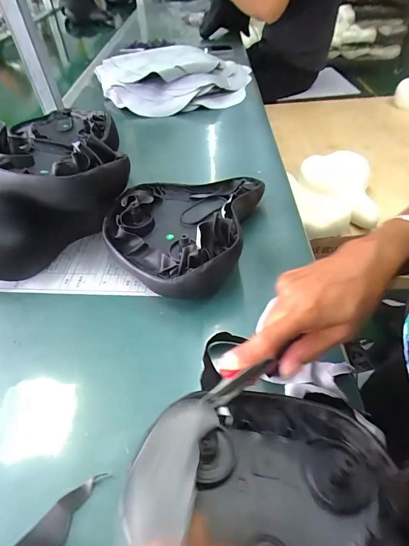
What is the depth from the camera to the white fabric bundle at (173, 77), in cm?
83.1
